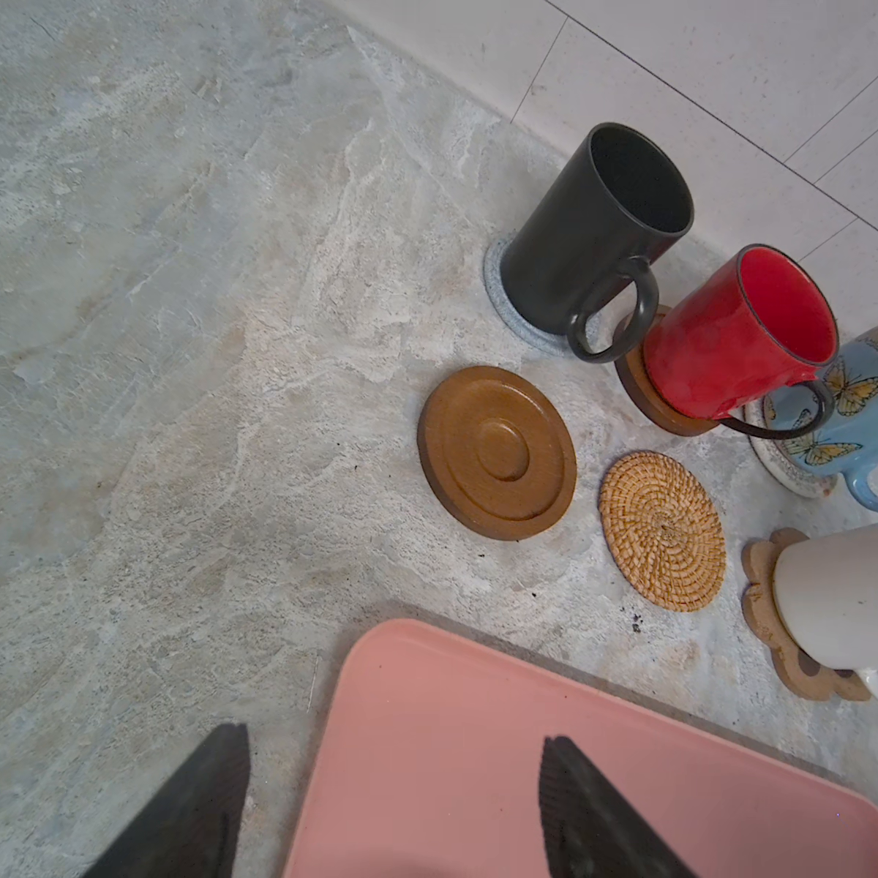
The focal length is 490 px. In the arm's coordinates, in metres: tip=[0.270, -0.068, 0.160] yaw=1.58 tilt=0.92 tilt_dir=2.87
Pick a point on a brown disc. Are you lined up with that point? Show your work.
Brown disc: pixel (492, 431)
Where the gripper would land if lowered straight down: (271, 719)
Offset right in the image ≈ 0.125 m
Offset up in the image ≈ 0.155 m
Image right, in the arm's axes = (cos(yaw), sin(yaw)) = (cos(1.58), sin(1.58)) = (-0.009, 1.000)
Image up, in the arm's axes = (-sin(yaw), cos(yaw)) = (-1.000, -0.009)
Move = offset right * image right + offset up * image up = 0.125 * (-0.009, 1.000) + 0.155 * (-1.000, -0.009) = (-0.156, 0.124) m
Goal = tip + move = (0.270, -0.068) + (-0.156, 0.124) = (0.114, 0.056) m
Length of the move = sqrt((-0.156)^2 + 0.124^2) = 0.199 m
Lined up (within 0.02 m)? 0.199 >= 0.02, so no
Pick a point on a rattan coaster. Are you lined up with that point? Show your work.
Rattan coaster: pixel (662, 528)
Where the gripper would land if lowered straight down: (271, 719)
Offset right in the image ≈ 0.259 m
Offset up in the image ≈ 0.107 m
Image right, in the arm's axes = (cos(yaw), sin(yaw)) = (cos(1.58), sin(1.58)) = (-0.009, 1.000)
Image up, in the arm's axes = (-sin(yaw), cos(yaw)) = (-1.000, -0.009)
Move = offset right * image right + offset up * image up = 0.259 * (-0.009, 1.000) + 0.107 * (-1.000, -0.009) = (-0.109, 0.258) m
Goal = tip + move = (0.270, -0.068) + (-0.109, 0.258) = (0.161, 0.190) m
Length of the move = sqrt((-0.109)^2 + 0.258^2) = 0.280 m
Lined up (within 0.02 m)? 0.280 >= 0.02, so no
